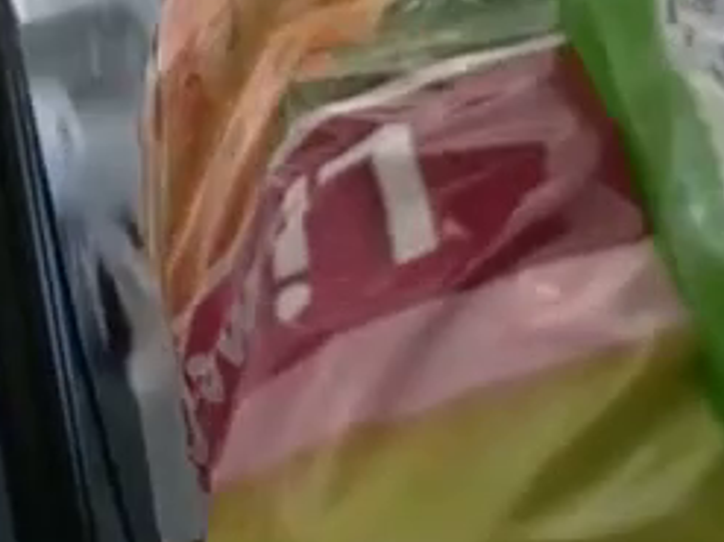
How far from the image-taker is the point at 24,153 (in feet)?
1.540

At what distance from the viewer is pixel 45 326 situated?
1.517 feet

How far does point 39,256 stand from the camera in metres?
0.467

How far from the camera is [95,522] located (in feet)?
1.530

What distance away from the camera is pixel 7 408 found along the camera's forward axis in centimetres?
45.7

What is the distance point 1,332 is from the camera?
1.500 ft
